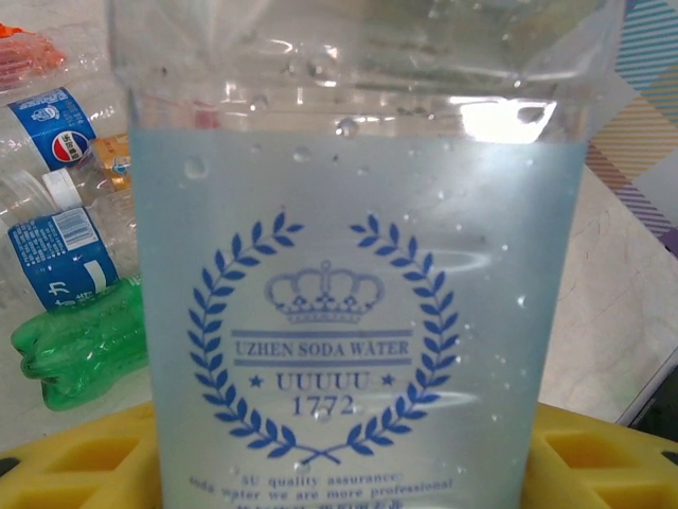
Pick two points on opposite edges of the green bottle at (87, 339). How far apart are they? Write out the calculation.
Actual size ≈ 5.6 cm
Opposite edges: (73, 305), (108, 390)
Size in pixels = √((108 - 73)² + (390 - 305)²) = 92 px
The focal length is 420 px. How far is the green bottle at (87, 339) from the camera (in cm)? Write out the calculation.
Depth = focal length · actual size / size in pixels = 420 · 5.6 / 92 = 25.6 cm
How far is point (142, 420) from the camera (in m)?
0.074
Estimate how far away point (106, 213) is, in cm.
27.7
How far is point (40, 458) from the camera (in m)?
0.062
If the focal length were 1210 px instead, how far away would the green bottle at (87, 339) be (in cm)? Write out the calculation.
Depth = focal length · actual size / size in pixels = 1210 · 5.6 / 92 = 73.7 cm
